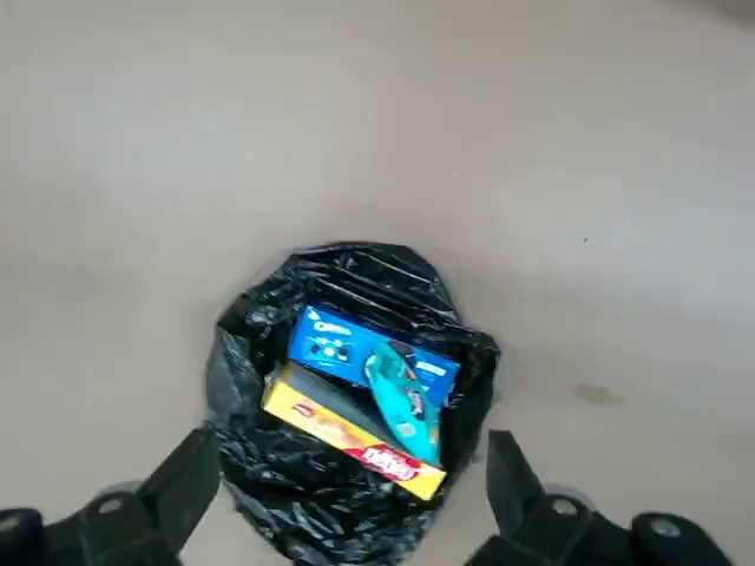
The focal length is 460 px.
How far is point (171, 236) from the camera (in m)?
0.517
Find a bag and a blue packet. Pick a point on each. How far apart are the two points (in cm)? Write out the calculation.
Bag: at (254, 354), depth ≈ 49.3 cm
Blue packet: at (336, 344), depth ≈ 49.0 cm
Offset in the image plane ≈ 9.0 cm
Depth offset = 49.3 − 49.0 = 0.3 cm
Distance = √(offset in the image plane² + depth offset²) = √(9.0² + 0.3²) = 9.0 cm
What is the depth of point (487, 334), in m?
0.553
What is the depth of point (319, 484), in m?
0.564
